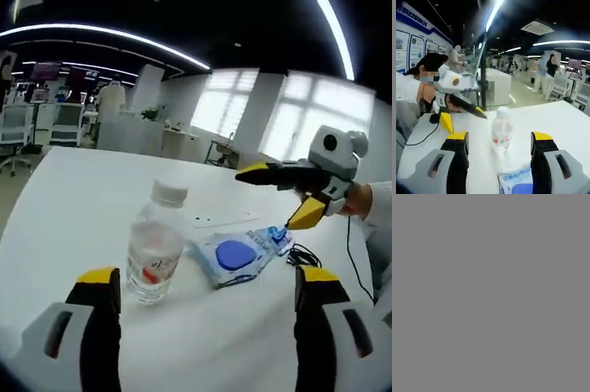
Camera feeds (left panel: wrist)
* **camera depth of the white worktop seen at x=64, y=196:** 0.3 meters
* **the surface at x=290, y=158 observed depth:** 2.4 meters
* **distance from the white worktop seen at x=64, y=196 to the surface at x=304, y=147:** 2.9 meters
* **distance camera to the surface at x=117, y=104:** 2.1 meters
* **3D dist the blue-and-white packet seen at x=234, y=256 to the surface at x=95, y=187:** 0.4 meters
